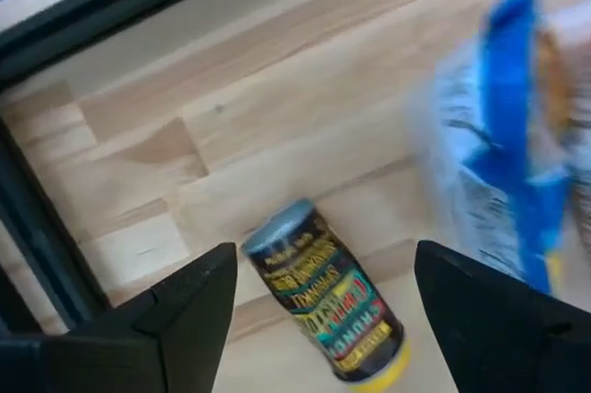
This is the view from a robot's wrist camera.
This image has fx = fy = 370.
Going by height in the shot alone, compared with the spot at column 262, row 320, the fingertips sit higher.
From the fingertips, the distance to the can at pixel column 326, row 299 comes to 10 centimetres.
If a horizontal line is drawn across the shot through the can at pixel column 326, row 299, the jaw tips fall above it.
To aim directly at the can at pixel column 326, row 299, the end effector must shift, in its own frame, down.
